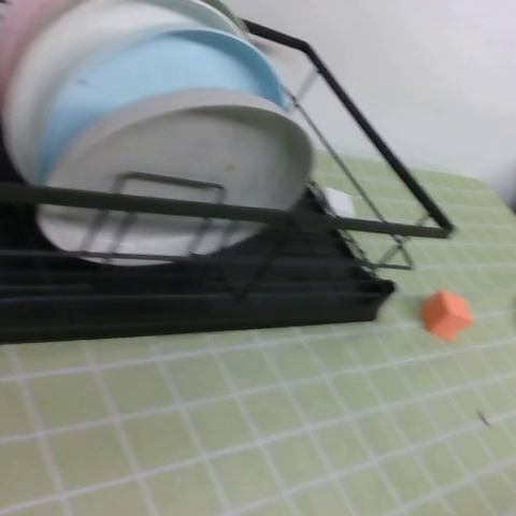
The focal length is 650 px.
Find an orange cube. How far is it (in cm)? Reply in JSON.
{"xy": [447, 314], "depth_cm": 70.4}
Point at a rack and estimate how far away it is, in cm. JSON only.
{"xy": [301, 273], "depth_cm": 64.8}
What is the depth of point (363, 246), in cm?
77.9
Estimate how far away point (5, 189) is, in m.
0.332
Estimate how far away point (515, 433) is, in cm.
67.1
